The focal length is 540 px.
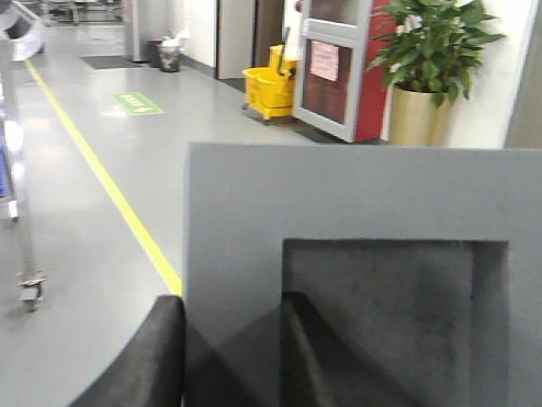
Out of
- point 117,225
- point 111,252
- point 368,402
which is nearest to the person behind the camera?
point 368,402

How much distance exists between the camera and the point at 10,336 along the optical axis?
1.683m

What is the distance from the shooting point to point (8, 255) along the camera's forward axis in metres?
2.136

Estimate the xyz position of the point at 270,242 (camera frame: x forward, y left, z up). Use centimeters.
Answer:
(11.0, 0.0, -0.8)

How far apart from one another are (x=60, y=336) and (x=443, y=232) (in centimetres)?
177.6

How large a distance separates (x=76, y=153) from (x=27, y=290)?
167.6cm

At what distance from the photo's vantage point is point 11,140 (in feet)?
5.300

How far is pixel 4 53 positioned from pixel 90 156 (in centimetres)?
178.6

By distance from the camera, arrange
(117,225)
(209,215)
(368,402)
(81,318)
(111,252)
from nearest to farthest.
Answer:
(368,402) < (209,215) < (81,318) < (111,252) < (117,225)

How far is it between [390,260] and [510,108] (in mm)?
2835

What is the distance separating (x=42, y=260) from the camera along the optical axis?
2114mm

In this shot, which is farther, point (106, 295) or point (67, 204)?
point (67, 204)

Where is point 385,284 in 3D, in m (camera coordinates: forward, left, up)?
(0.127, -0.026, -0.018)

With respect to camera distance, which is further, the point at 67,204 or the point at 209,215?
the point at 67,204

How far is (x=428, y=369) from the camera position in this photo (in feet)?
0.417

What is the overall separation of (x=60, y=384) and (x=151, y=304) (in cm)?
45.3

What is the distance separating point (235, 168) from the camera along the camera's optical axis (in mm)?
108

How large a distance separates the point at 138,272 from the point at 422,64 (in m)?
1.670

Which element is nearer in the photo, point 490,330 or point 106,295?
point 490,330

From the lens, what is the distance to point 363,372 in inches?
3.52

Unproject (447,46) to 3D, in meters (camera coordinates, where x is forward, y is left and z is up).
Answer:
(2.715, -0.852, 0.764)

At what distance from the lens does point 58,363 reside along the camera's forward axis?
1.581m

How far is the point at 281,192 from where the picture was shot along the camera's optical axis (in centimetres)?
11.0
